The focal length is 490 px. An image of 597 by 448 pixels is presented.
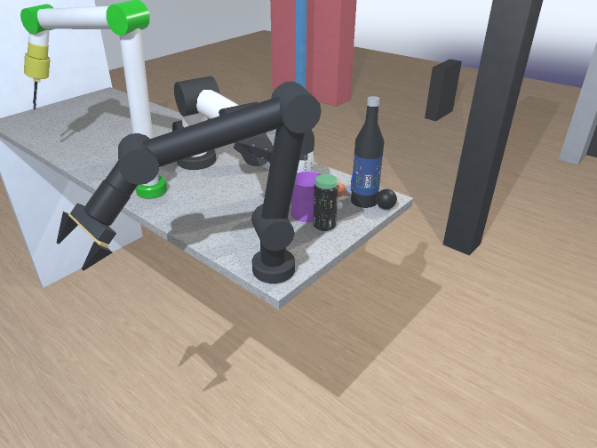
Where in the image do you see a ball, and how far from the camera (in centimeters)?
(386, 199), 134.4 centimeters

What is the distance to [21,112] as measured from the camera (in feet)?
6.630

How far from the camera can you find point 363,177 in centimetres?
133.6

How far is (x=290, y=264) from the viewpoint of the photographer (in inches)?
43.88

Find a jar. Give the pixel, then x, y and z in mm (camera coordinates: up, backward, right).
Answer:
(325, 202), at (54, -1234, 67)

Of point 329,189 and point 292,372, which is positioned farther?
point 292,372

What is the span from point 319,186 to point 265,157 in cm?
15.1

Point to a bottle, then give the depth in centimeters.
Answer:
(368,158), 130.4 centimeters

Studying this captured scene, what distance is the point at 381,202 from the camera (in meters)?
1.350

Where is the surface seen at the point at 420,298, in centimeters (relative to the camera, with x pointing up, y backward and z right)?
(-35.2, -236.9, 57.8)

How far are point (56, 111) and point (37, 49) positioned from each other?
65.7cm

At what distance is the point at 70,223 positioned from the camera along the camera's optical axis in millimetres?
982

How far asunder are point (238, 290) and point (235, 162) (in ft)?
3.098

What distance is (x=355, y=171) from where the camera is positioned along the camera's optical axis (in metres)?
1.345

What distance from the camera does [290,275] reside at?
1.120 m

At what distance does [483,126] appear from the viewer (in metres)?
2.302

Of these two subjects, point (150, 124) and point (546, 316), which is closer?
point (150, 124)

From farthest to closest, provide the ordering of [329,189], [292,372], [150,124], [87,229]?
[292,372] > [150,124] > [329,189] > [87,229]

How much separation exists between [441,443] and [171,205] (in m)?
1.238

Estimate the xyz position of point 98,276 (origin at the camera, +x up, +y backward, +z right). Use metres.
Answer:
(-0.272, -2.477, -1.029)
